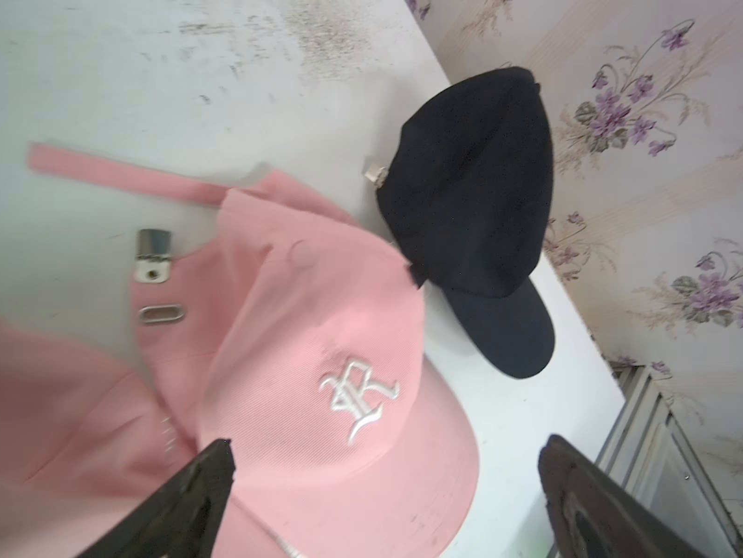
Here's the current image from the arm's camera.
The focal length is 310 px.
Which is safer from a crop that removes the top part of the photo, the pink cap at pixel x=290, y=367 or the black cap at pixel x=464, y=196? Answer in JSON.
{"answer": "the pink cap"}
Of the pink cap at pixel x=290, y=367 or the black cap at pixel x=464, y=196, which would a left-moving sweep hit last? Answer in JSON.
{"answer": "the pink cap"}
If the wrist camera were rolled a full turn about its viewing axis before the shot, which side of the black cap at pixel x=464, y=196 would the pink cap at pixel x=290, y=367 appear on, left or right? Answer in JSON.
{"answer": "left"}
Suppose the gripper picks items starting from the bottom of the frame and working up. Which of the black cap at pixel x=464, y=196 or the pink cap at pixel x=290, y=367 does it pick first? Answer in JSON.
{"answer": "the pink cap"}
